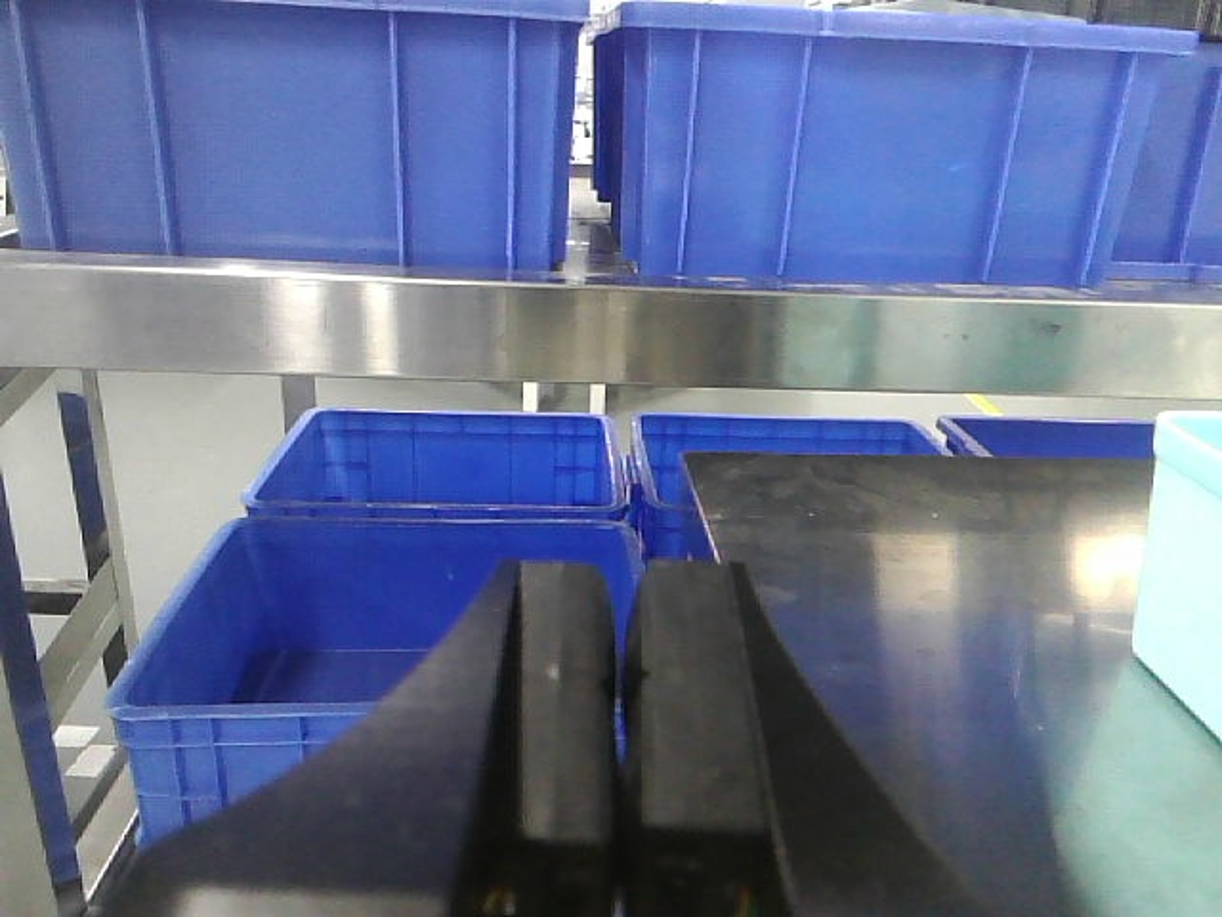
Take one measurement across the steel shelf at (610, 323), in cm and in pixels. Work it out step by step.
Real span ≈ 5.8 cm
Opposite edges: (609, 383), (612, 286)
Span in pixels = √((612 − 609)² + (383 − 286)²) = 97 px
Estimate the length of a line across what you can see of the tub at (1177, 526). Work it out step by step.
Real span ≈ 10.7 cm
Opposite edges: (1177, 413), (1177, 698)
Span in pixels = 698 − 413 = 285 px
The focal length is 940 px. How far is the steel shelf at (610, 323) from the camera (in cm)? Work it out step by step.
Depth = focal length × real span / span in pixels = 940 × 5.8 / 97 = 56.2 cm
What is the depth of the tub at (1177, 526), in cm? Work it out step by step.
Depth = focal length × real span / span in pixels = 940 × 10.7 / 285 = 35.3 cm
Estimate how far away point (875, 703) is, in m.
0.35
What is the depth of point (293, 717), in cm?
70.9
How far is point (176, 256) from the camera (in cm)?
55.2
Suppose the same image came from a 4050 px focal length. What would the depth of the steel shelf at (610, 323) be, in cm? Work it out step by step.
Depth = focal length × real span / span in pixels = 4050 × 5.8 / 97 = 242.2 cm
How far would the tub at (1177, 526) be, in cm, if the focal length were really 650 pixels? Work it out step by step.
Depth = focal length × real span / span in pixels = 650 × 10.7 / 285 = 24.4 cm
